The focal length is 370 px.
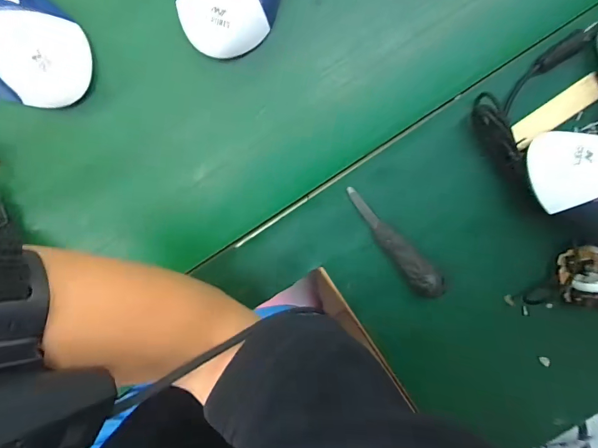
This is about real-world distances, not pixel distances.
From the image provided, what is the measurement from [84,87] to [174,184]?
0.090 m

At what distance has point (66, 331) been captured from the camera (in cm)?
16.7

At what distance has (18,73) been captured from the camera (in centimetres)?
24.2

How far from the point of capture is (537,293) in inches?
12.04

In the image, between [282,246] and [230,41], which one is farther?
[282,246]

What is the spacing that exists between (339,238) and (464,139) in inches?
4.72

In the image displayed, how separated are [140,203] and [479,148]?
262 millimetres

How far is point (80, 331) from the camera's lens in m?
0.172

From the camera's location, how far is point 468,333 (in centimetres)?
33.5

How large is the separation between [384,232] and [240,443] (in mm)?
166

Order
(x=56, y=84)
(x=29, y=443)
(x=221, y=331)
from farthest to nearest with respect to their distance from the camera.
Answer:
(x=56, y=84)
(x=221, y=331)
(x=29, y=443)

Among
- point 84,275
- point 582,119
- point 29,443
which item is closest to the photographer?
point 29,443

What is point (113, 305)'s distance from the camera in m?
0.184

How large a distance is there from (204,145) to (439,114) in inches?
7.29

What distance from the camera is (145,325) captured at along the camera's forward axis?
194 millimetres

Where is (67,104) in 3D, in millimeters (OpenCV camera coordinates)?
(-162, -84, 267)

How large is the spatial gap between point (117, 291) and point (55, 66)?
0.540 ft

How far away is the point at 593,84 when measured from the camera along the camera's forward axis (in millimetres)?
273

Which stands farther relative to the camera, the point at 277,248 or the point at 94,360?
the point at 277,248

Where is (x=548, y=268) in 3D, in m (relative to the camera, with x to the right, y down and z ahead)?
(0.198, 0.036, 0.293)

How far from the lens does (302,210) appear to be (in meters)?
0.288

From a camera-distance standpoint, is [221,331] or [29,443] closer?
[29,443]

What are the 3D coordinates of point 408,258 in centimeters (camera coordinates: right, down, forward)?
(8.1, 2.6, 27.5)
